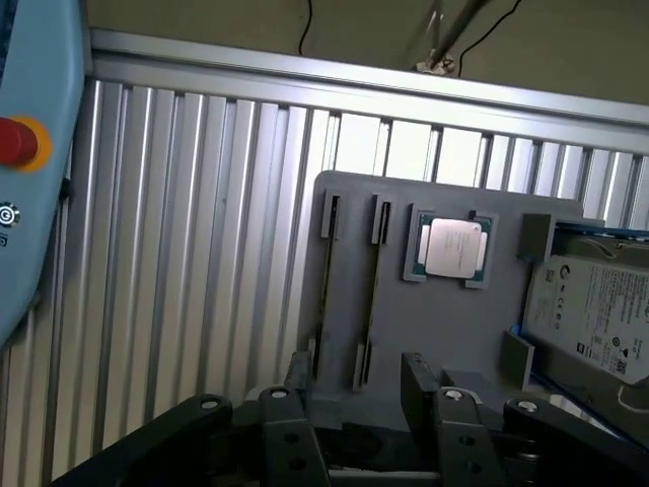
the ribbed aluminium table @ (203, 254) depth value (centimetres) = 31.5
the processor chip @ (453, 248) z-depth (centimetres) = 29.3
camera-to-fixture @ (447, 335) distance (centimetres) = 31.3
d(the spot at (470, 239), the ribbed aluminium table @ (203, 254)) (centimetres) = 20.4
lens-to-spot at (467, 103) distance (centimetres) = 30.8
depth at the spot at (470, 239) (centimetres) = 29.3
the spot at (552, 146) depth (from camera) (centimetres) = 31.0
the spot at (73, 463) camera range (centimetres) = 32.6
